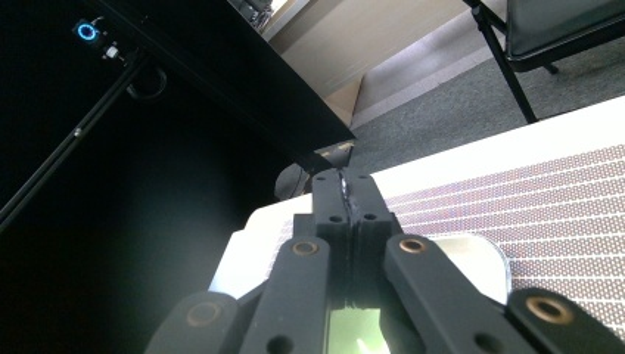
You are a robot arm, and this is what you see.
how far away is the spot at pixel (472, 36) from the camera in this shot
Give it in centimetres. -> 148.9 cm.
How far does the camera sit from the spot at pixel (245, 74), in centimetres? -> 137.2 cm.
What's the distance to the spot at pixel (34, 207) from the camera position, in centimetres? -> 99.8 cm.
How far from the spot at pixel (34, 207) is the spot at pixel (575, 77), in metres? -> 1.714 m.
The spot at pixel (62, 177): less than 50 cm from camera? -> Nope.
